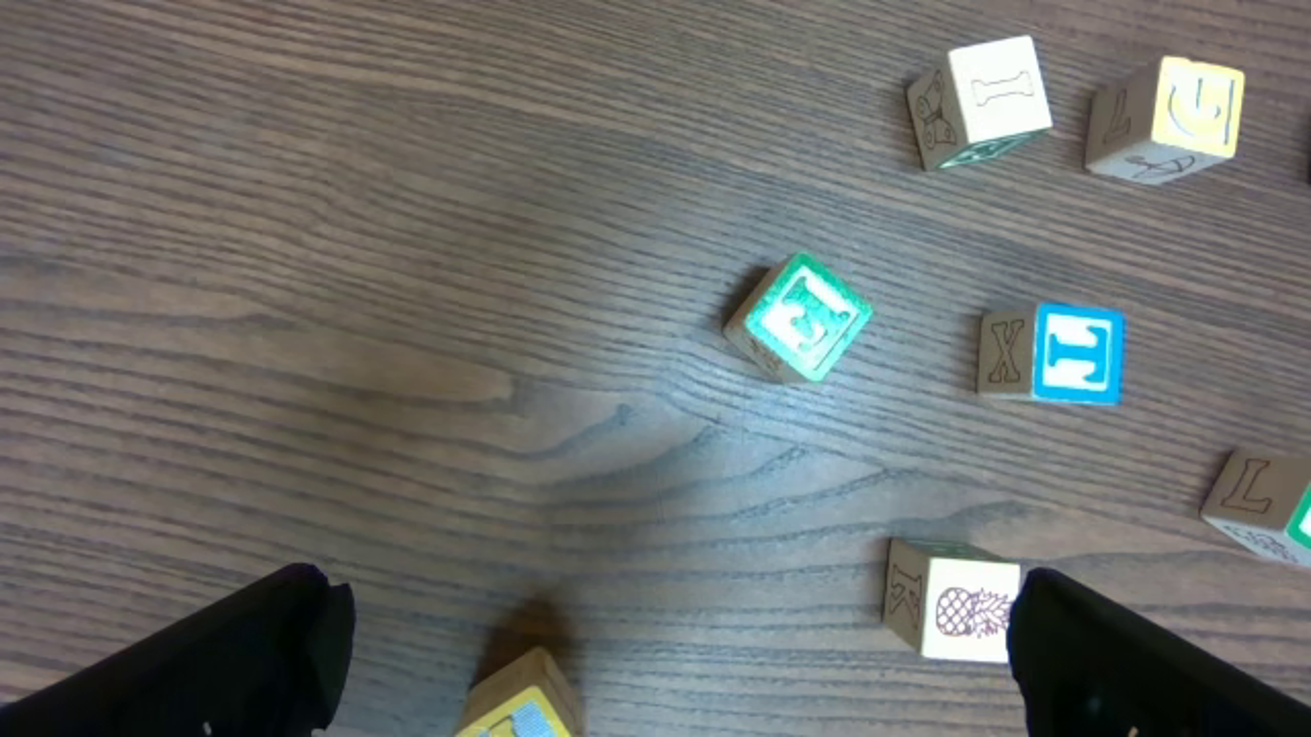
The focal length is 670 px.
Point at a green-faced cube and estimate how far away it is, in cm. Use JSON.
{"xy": [799, 320], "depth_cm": 20.2}
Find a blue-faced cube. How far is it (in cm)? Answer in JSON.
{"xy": [1049, 344], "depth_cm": 20.9}
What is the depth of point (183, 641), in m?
0.068
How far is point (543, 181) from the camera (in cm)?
22.7
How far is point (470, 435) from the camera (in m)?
0.220
